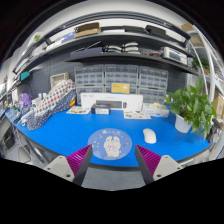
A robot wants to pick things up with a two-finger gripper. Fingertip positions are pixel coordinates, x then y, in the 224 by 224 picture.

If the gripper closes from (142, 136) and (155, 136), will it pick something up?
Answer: Yes

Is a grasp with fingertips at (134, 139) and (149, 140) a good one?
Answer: No

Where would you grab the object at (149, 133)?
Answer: [[141, 136], [156, 136]]

